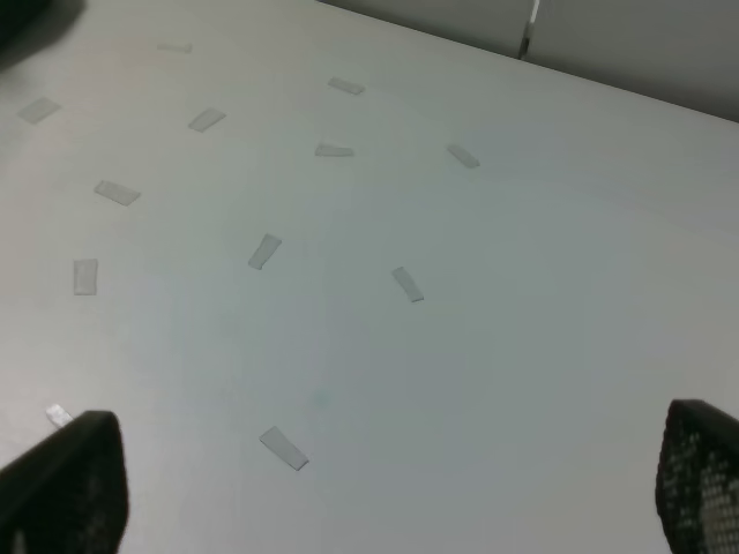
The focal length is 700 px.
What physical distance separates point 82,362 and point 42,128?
0.218 metres

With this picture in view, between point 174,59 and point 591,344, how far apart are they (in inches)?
16.44

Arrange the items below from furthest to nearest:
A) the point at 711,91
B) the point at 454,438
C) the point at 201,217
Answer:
the point at 711,91 > the point at 201,217 > the point at 454,438

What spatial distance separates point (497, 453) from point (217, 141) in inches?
12.43

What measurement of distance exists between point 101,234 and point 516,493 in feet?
1.017

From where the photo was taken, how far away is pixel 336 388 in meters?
0.416

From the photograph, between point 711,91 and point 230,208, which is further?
point 711,91

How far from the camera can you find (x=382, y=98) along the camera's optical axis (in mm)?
605

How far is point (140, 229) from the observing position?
48.0 cm

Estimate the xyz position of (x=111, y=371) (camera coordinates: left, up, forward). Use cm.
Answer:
(15.0, -5.4, 40.8)

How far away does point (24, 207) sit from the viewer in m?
0.480

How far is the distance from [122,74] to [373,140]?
216 millimetres

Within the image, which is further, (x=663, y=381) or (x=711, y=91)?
(x=711, y=91)

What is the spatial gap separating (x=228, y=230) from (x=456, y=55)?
0.991 ft

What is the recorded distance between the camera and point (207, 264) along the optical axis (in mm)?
466

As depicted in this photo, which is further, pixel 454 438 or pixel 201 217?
pixel 201 217

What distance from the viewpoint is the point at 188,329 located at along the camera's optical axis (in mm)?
432

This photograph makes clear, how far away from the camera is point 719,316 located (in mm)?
478

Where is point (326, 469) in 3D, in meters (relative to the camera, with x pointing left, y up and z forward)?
(0.025, -0.104, 0.383)

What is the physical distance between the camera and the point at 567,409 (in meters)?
0.421

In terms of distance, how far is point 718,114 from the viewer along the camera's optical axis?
0.640 m

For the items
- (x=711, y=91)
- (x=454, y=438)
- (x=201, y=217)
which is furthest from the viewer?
(x=711, y=91)

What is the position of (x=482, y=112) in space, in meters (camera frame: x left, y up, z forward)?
(-0.094, 0.142, 0.604)
